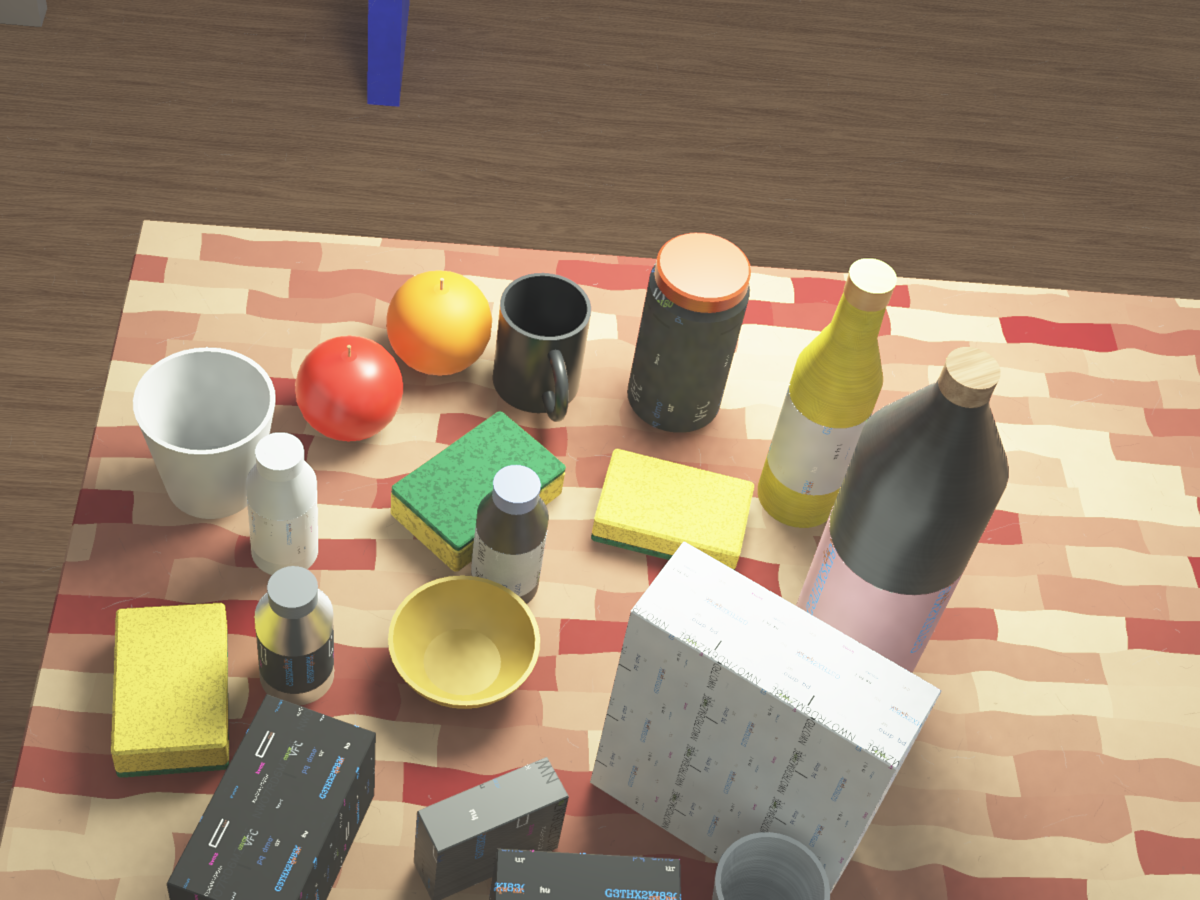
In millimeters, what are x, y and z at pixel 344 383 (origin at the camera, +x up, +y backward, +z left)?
(46, -1165, 178)

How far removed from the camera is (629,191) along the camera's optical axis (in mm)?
2332

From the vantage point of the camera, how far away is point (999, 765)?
111.1 cm

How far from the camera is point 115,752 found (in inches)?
39.77

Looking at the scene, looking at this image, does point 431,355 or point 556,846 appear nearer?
point 556,846

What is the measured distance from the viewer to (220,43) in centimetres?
242.7

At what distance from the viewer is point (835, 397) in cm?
110.4

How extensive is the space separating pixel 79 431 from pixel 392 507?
3.037 feet

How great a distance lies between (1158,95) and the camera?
2.607m

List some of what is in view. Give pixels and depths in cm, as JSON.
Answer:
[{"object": "bottle", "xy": [828, 403], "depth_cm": 110.8}, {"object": "cup", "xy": [205, 418], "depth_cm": 117.6}]

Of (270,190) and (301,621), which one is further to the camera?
(270,190)

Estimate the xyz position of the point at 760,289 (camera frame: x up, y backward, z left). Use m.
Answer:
(0.131, -1.361, -0.131)

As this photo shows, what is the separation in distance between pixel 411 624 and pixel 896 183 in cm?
149.8

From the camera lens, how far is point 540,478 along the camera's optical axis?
3.855ft

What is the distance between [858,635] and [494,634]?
0.805 ft

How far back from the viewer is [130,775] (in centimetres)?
103.2

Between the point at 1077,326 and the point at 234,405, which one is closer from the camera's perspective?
the point at 234,405

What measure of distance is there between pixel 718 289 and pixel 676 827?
0.363m
